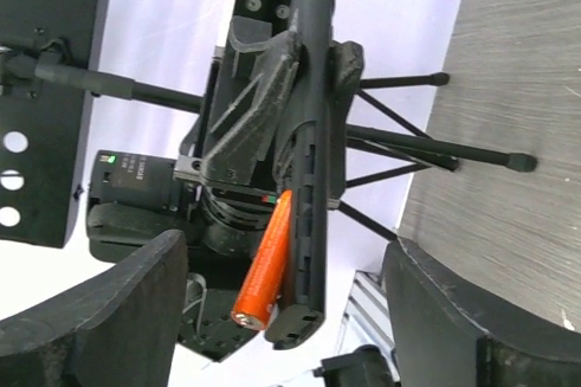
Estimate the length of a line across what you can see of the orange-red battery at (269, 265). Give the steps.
True size ≈ 3.5 cm
Edges: (246, 327), (290, 214)
Size in the image = sqrt((290 - 246)^2 + (327 - 214)^2) = 121 px
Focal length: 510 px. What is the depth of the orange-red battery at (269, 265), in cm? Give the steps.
Depth = focal length * true size / size in the image = 510 * 3.5 / 121 = 14.8 cm
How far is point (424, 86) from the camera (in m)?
0.694
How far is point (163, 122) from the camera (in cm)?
69.7
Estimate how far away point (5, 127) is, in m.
0.529
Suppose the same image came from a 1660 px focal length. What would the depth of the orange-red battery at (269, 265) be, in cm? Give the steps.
Depth = focal length * true size / size in the image = 1660 * 3.5 / 121 = 48.0 cm
